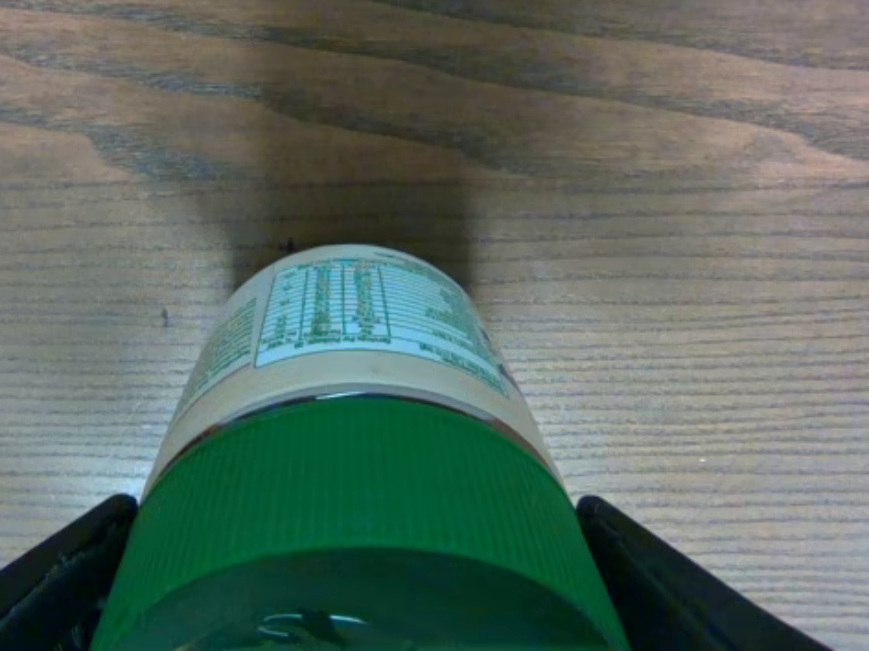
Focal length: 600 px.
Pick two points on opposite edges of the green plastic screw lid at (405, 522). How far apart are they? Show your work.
Actual size ≈ 5.9 cm
Opposite edges: (134, 524), (576, 522)
Size in pixels = √((576 - 134)² + (524 - 522)²) = 442 px
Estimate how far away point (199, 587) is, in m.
0.063
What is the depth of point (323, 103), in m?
0.146
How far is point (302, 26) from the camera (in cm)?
14.1
